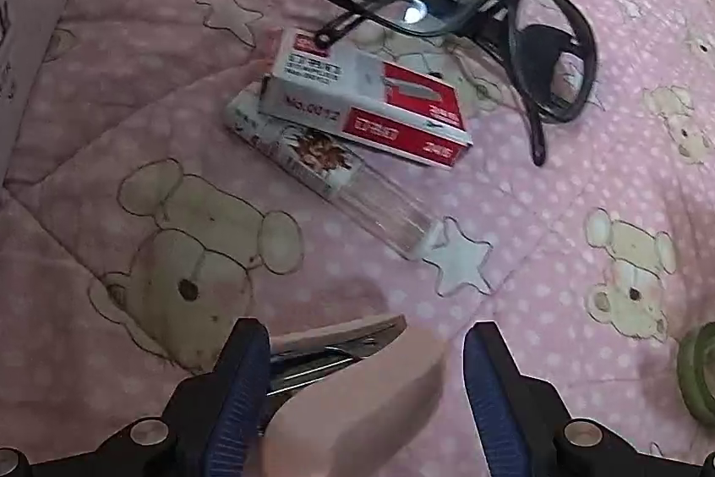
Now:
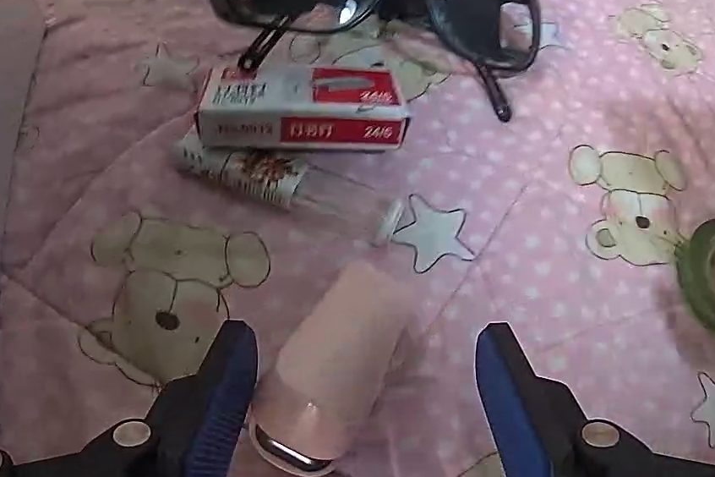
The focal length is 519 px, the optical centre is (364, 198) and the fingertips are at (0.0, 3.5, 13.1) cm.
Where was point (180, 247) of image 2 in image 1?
[214, 213]
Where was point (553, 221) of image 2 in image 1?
[564, 275]
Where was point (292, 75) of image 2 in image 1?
[362, 64]
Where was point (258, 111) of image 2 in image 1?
[330, 94]
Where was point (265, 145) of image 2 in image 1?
[326, 130]
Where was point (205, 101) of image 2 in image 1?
[277, 67]
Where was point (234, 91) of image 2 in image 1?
[308, 66]
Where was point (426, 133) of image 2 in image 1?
[469, 158]
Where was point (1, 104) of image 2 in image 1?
[45, 0]
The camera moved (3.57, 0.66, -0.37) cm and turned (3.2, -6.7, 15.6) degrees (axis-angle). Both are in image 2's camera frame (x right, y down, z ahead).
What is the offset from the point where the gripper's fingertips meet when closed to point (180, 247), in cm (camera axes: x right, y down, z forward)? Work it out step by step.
Same point in image 1: (214, 213)
Lens distortion: small
With the camera's turn undone = (214, 213) rotated by (-3.2, 6.7, -15.6) degrees = (290, 272)
Shift in x = 290 - 180 = 110 px
Pixels from centre = 290 - 364 = -74 px
Depth = (focal length · move right - pixels from centre · move ahead) / shift = (519 · 3.57 - (-74) · (-0.37)) / 110 = (1852.83 - 27.38) / 110 = 1825.45 / 110 = 16.6 cm
Right of the camera ≈ -6.2 cm
Down from the camera ≈ 1.6 cm
Offset = (right, down, depth) - fingertips = (-6.2, 1.6, 16.6) - (0.0, 3.5, 13.1) = (-6.2, -1.9, 3.5) cm
Is that point where the fingertips would close? no
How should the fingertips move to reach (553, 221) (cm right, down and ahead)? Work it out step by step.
Same point in image 1: (564, 275)
Lens distortion: small
With the camera's turn undone = (564, 275) rotated by (-3.2, 6.7, -15.6) degrees = (657, 241)
Shift in x = 657 - 553 = 104 px
Pixels from centre = 657 - 364 = 293 px
Depth = (focal length · move right - pixels from centre · move ahead) / shift = (519 · 3.57 - 293 · (-0.37)) / 104 = (1852.83 - (-108.41)) / 104 = 1961.24 / 104 = 18.9 cm
Right of the camera ≈ 7.2 cm
Down from the camera ≈ 0.9 cm
Offset = (right, down, depth) - fingertips = (7.2, 0.9, 18.9) - (0.0, 3.5, 13.1) = (7.2, -2.6, 5.8) cm
Is that point where the fingertips would close? no
